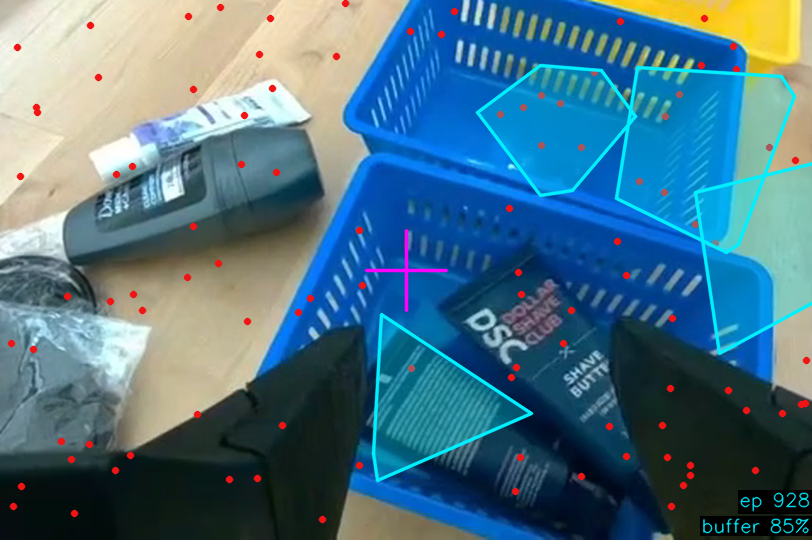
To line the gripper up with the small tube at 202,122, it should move 12.3 cm left and 1.9 cm up.
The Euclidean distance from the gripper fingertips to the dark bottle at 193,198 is 15.5 cm.
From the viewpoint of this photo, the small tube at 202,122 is 26.4 cm away.
